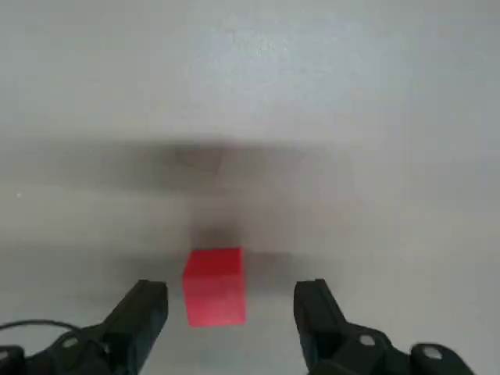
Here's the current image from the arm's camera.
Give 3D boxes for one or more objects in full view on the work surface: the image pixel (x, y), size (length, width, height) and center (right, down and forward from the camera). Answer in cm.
- red cube: [213, 286]; [3.5, 3.4, 3.4]; [-2.1, 6.0, 19.1] cm

